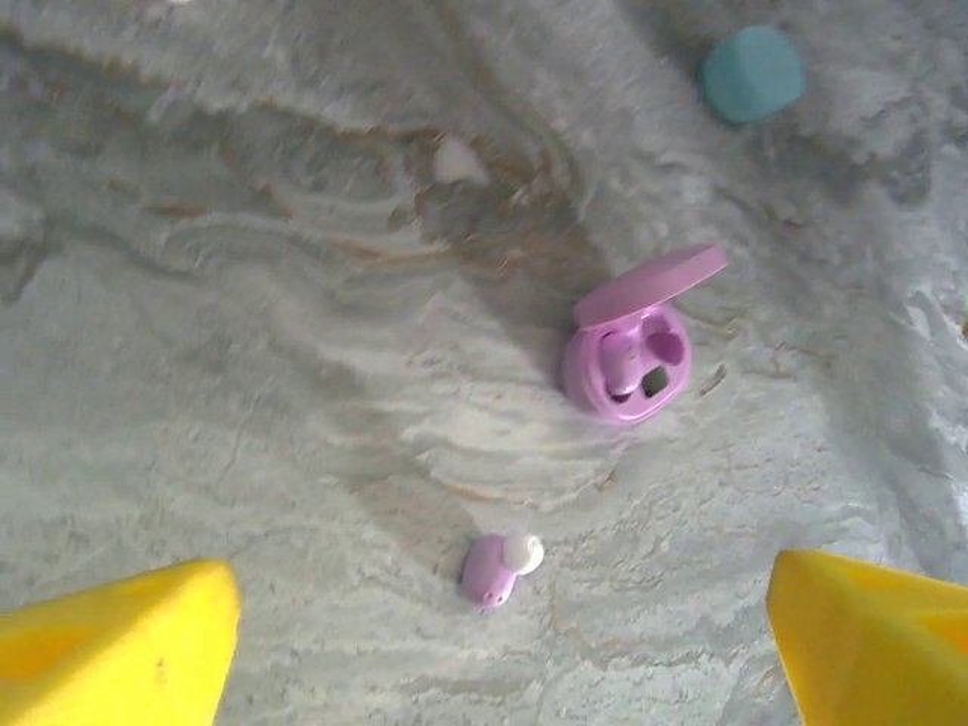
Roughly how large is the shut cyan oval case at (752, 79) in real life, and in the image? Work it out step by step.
Real span ≈ 4.2 cm
Edges: (731, 37), (769, 114)
Apparent span = sqrt((769 - 731)^2 + (114 - 37)^2) = 86 px
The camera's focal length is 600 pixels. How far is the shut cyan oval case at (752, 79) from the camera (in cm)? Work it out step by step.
Depth = focal length * real span / apparent span = 600 * 4.2 / 86 = 29.3 cm
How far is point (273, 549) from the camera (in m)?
0.15
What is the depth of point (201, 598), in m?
0.08
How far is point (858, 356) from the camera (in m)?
0.35
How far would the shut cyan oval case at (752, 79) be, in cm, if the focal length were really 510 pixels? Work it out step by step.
Depth = focal length * real span / apparent span = 510 * 4.2 / 86 = 24.9 cm
